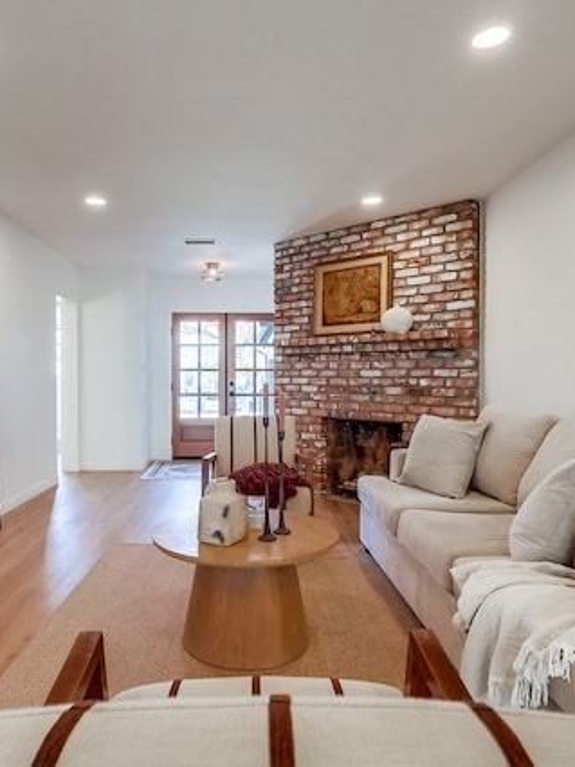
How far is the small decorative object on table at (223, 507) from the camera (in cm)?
210.7
